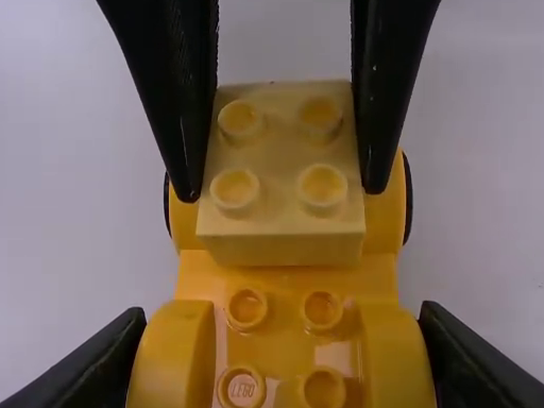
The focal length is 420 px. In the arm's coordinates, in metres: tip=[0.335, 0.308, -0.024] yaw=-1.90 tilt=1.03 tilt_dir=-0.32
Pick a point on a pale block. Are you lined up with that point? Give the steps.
Pale block: pixel (279, 177)
Spot straight below the gripper: (283, 330)
Error right in the image ≈ -0.001 m
Error up in the image ≈ 0.026 m
Image right, in the arm's axes = (cos(yaw), sin(yaw)) = (cos(-1.90), sin(-1.90)) = (-0.323, -0.946)
Image up, in the arm's axes = (-sin(yaw), cos(yaw)) = (0.946, -0.323)
Move = error right * image right + error up * image up = -0.001 * (-0.323, -0.946) + 0.026 * (0.946, -0.323) = (0.025, -0.007) m
Target = tip + move = (0.335, 0.308) + (0.025, -0.007) = (0.360, 0.301) m
Length of the move = sqrt(0.025^2 + (-0.007)^2) = 0.026 m
Lined up (within 0.02 m)? 0.026 >= 0.02, so no
